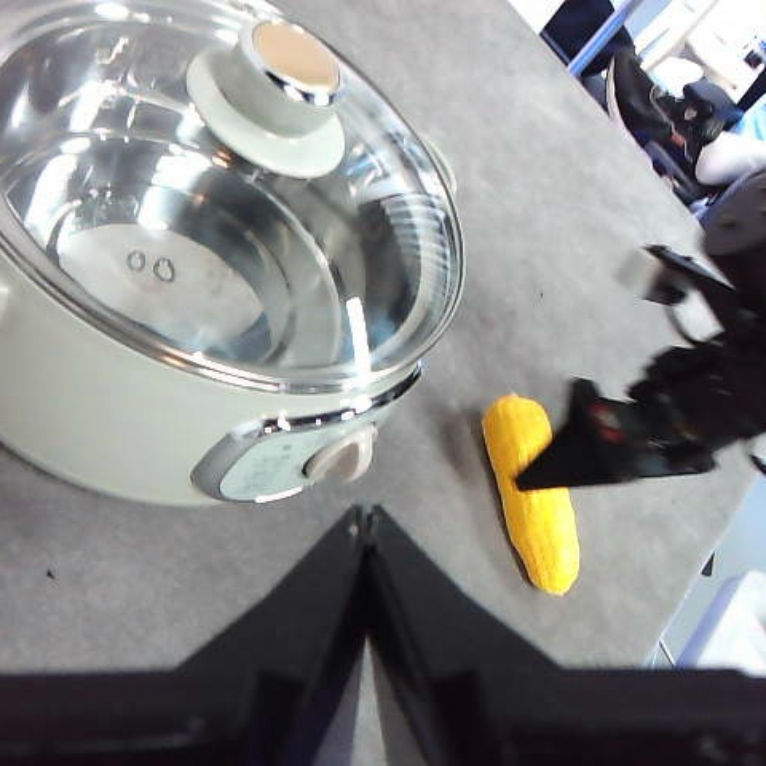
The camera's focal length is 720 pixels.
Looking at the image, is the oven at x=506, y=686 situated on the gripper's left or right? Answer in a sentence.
There isn't an oven in this view.

Locate the corn and estimate the distance from the camera (centimeters).
x=532, y=514, 46cm

